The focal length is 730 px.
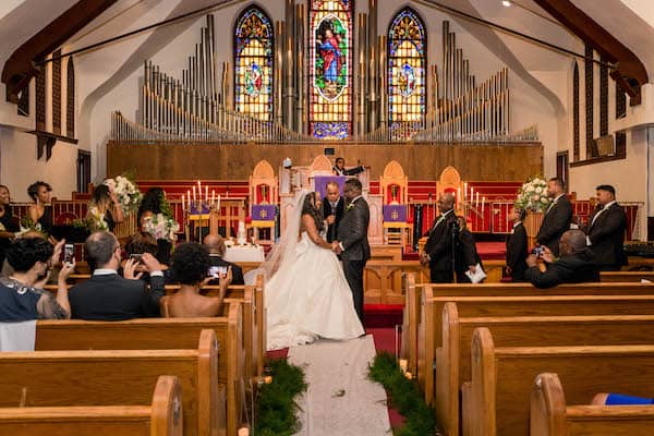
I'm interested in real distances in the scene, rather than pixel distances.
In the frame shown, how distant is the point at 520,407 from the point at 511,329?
2.04 ft

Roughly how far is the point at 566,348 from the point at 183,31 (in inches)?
582

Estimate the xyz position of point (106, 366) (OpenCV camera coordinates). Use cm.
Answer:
(-80, 54, 267)

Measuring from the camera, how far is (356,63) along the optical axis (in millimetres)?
16656

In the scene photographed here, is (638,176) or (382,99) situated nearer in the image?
(638,176)

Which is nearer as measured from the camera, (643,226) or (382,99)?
(643,226)

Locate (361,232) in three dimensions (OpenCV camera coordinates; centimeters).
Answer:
(32, 14, 675)

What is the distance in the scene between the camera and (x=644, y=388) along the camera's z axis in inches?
111

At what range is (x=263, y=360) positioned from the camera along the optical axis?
18.2 ft

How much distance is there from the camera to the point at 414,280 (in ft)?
17.4

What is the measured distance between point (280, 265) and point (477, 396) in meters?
4.24

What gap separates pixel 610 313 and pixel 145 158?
12374mm

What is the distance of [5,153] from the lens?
11297 millimetres

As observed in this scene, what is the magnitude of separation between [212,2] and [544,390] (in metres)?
14.8

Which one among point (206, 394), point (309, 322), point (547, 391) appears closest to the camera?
point (547, 391)

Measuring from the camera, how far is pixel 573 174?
49.6 feet

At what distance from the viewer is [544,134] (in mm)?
16281

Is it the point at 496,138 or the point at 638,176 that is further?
the point at 496,138

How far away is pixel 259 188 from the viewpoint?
42.5 ft

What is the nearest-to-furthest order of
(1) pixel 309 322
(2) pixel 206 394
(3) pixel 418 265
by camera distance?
(2) pixel 206 394 → (1) pixel 309 322 → (3) pixel 418 265

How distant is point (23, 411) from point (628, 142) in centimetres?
1204

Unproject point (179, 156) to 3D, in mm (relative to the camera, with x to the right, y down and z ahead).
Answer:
(-3088, -1288, 15367)

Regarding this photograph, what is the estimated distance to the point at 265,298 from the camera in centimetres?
677
